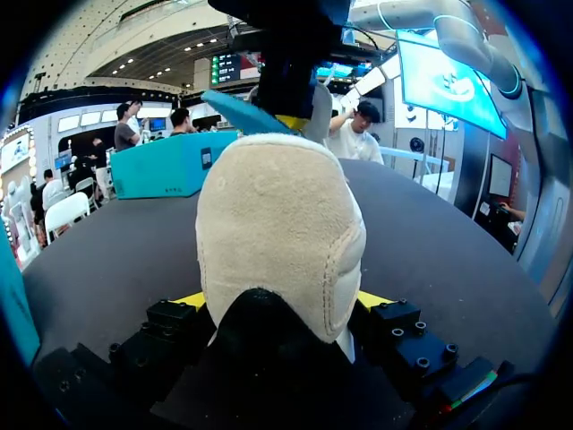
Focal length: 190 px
What's the distance to the spot at pixel (369, 215) from the camera position, in centimeters? Tell me briefly. -> Maybe 29.0cm.
Tell me which of the spot at pixel (249, 79) and the spot at pixel (414, 123) is more distant from the lens. Tell me briefly. -> The spot at pixel (249, 79) is more distant.
Depth reading at the spot at pixel (202, 138), in centimeters? Tell me briefly. -> Estimated at 41.2cm.
nearer the camera? the spot at pixel (389, 74) or the spot at pixel (194, 174)
Tell me briefly. -> That's the spot at pixel (194, 174).
